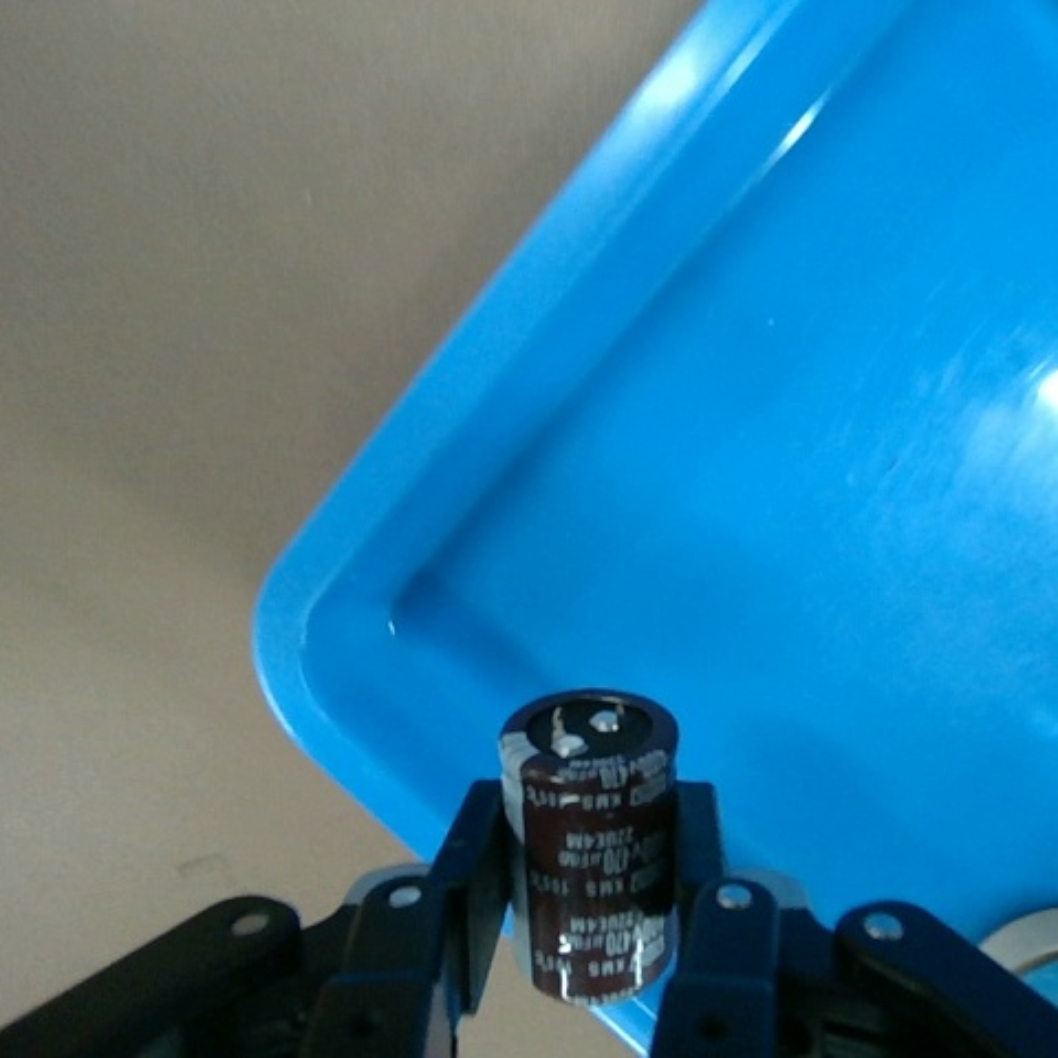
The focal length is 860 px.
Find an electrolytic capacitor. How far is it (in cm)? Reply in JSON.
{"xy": [589, 849], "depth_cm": 13.7}
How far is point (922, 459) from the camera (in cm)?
19.8
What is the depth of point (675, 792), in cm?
14.6
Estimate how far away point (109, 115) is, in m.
0.22
